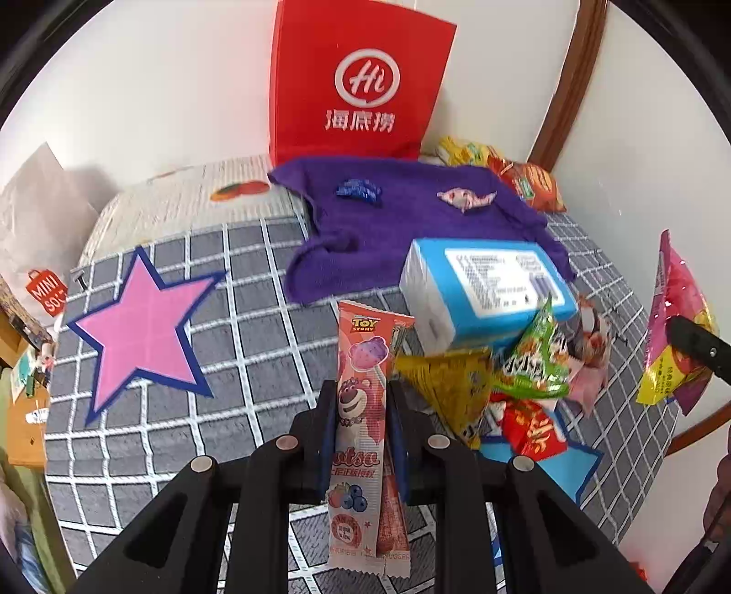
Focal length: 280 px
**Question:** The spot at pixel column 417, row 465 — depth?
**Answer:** Roughly 7cm.

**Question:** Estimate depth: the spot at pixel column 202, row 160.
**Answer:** It's about 36cm away.

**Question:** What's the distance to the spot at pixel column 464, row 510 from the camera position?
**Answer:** It's roughly 5cm from the lens.

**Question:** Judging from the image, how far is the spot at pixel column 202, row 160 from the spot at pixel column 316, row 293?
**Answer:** Just about 35cm.

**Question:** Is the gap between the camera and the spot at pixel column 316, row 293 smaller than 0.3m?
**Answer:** yes

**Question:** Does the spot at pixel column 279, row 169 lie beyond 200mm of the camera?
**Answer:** yes

